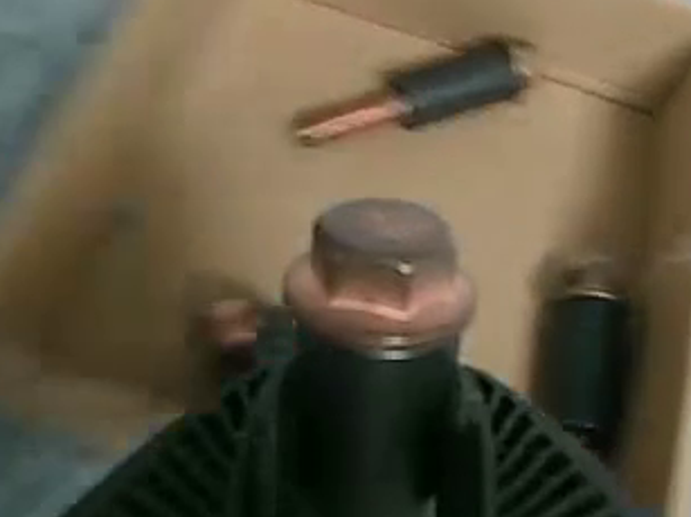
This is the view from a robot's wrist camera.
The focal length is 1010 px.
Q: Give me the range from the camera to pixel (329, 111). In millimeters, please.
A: 282 mm
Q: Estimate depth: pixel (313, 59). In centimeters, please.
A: 30.0 cm
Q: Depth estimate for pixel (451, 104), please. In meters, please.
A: 0.284 m
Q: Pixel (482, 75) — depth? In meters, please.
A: 0.284 m
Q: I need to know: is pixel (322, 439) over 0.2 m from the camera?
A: no
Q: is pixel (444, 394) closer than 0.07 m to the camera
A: no
